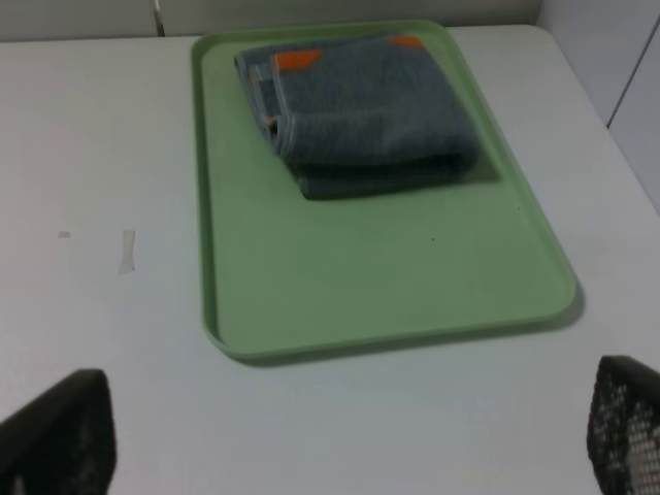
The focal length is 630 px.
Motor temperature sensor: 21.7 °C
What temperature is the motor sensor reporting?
The motor sensor reports 21.7 °C.
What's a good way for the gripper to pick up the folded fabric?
Pinch several layers together, gently
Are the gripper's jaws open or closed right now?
The gripper is open, with its two dark fingers wide apart.
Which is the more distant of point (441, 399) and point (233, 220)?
Point (233, 220) sits farther back.
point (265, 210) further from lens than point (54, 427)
yes
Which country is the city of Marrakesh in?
Marrakesh is in Morocco.
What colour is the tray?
Light green
